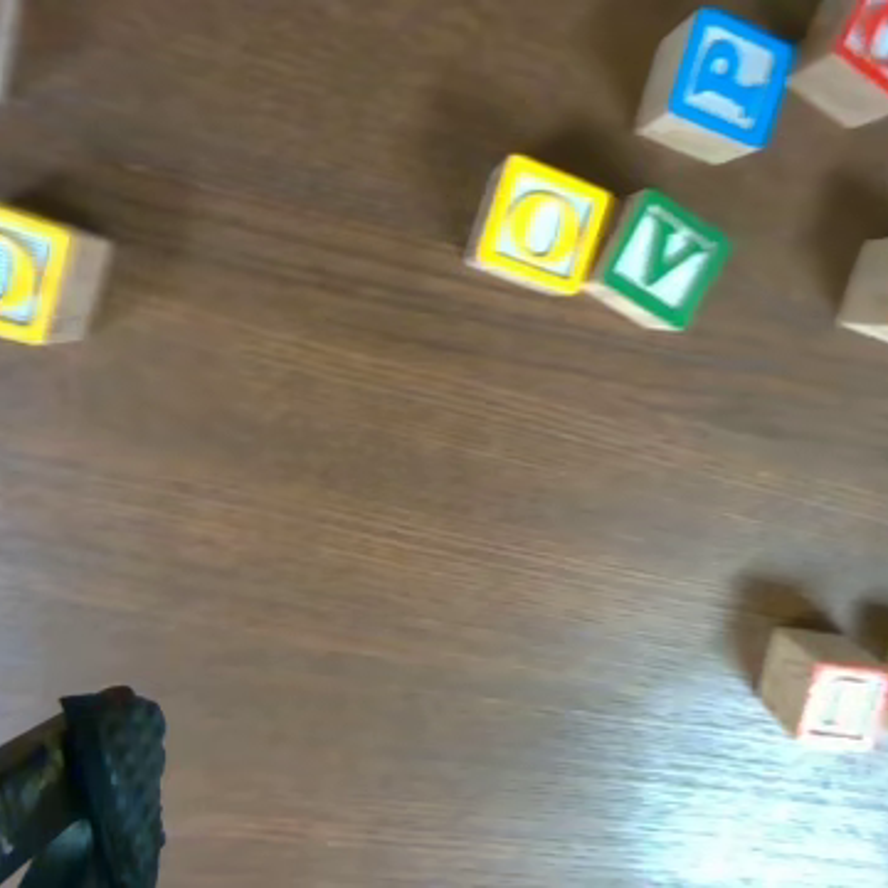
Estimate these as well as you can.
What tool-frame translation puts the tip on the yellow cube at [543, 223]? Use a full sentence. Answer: The end effector reaches the yellow cube at [543, 223] with its fingertips after moving 0.3 cm left, 3.0 cm up and 15.3 cm forward.
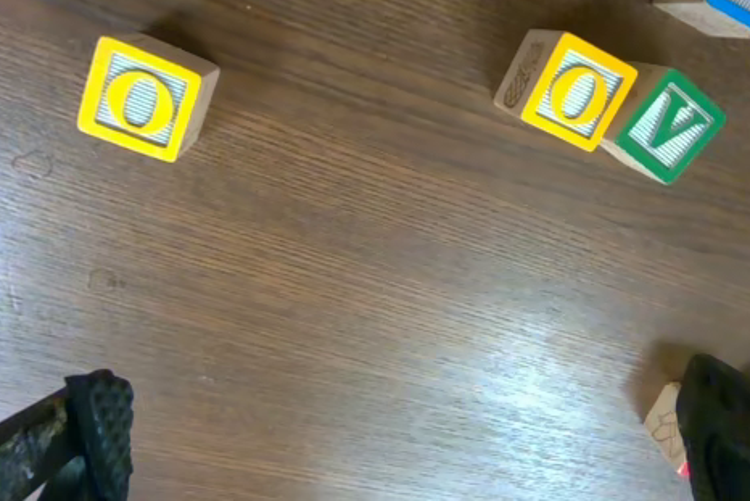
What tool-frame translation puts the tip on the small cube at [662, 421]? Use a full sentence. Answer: The end effector reaches the small cube at [662, 421] with its fingertips after moving 13.4 cm right, 13.1 cm down and 11.2 cm forward.
